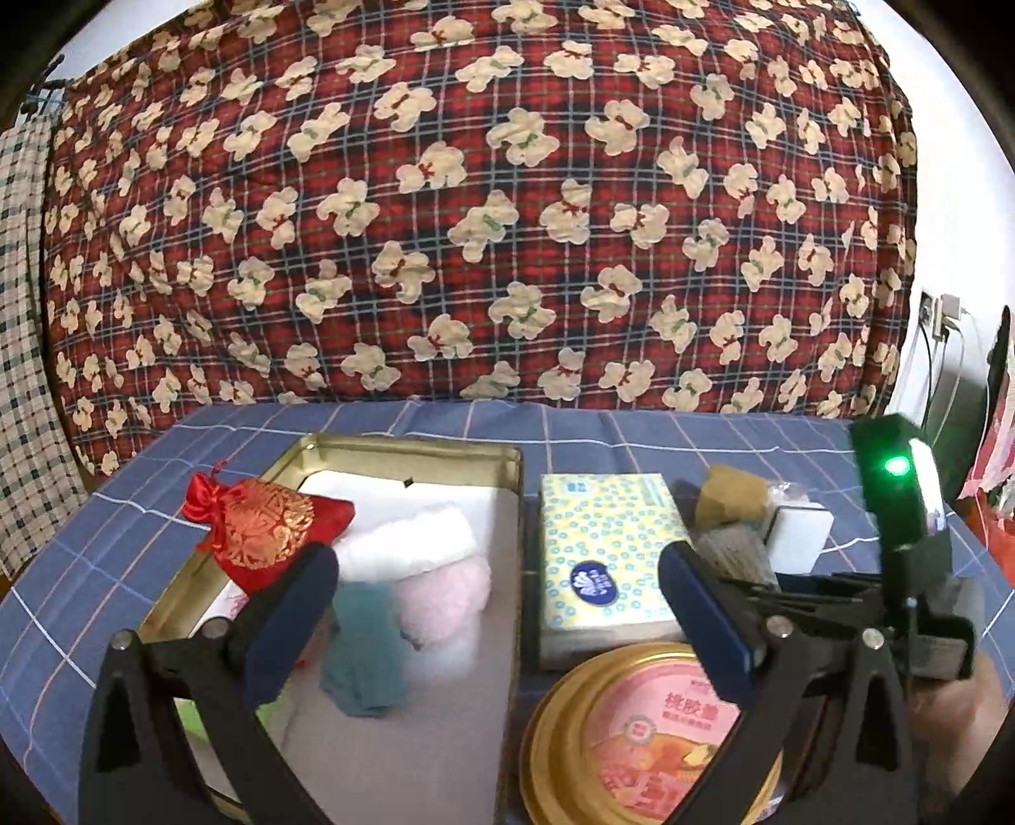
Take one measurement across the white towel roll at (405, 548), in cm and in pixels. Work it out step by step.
True span ~ 3.2 cm
Edges: (396, 520), (414, 576)
Span in pixels = sqrt((414 - 396)**2 + (576 - 520)**2) = 59 px
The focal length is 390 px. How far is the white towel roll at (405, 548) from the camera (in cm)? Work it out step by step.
Distance from the camera = focal length * true span / span in pixels = 390 * 3.2 / 59 = 21.2 cm
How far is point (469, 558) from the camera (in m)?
0.214
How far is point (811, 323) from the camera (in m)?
0.427
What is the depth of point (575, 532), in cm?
21.4
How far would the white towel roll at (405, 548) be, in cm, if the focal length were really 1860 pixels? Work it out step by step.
Distance from the camera = focal length * true span / span in pixels = 1860 * 3.2 / 59 = 100.9 cm
